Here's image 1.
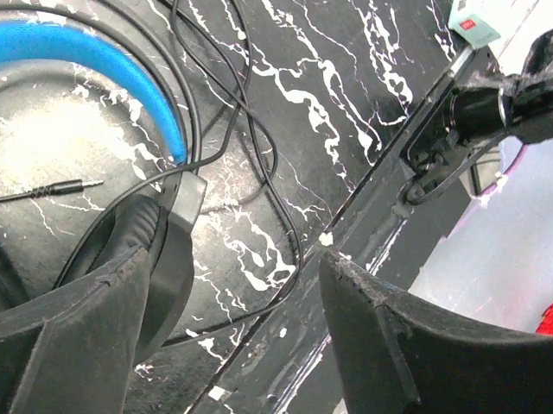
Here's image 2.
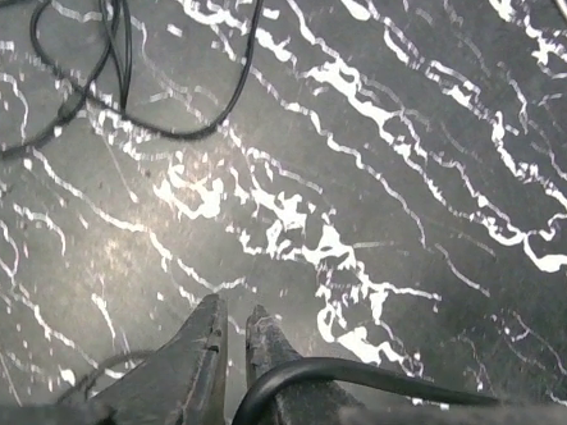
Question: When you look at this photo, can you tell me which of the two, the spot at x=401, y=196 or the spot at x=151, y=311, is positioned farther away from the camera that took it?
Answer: spot at x=401, y=196

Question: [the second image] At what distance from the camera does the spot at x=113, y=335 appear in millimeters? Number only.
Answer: 318

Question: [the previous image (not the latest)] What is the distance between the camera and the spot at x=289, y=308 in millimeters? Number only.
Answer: 336

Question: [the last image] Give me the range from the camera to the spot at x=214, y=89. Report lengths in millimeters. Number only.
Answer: 368

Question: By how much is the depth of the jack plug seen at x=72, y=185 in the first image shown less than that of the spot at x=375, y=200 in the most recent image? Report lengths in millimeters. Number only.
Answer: 146

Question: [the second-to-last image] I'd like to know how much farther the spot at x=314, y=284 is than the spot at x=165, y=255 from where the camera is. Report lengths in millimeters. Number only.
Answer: 159

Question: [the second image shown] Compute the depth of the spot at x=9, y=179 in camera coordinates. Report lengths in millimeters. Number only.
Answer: 318

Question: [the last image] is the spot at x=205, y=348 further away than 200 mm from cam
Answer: no

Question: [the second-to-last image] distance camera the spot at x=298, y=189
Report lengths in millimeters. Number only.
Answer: 341

